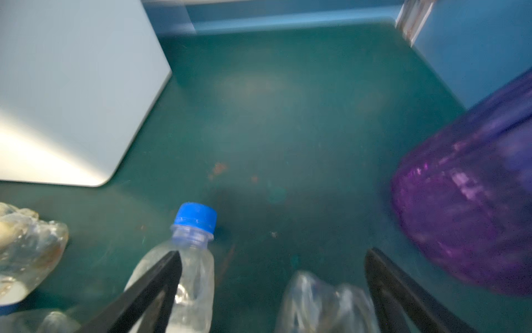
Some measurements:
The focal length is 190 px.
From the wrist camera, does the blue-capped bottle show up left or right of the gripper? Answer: left
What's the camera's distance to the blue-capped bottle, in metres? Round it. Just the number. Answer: 0.13
